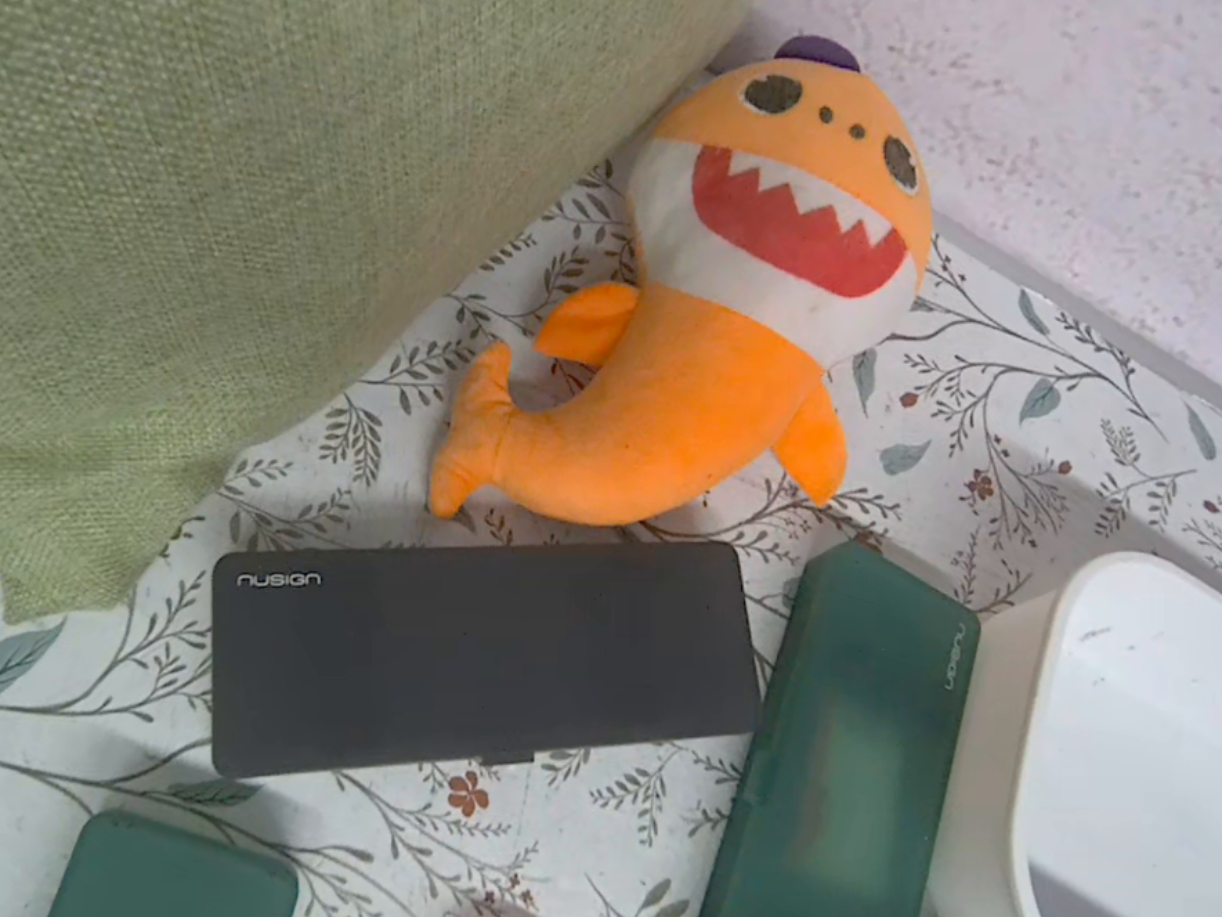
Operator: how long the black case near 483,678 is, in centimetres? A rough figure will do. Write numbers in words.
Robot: nineteen centimetres
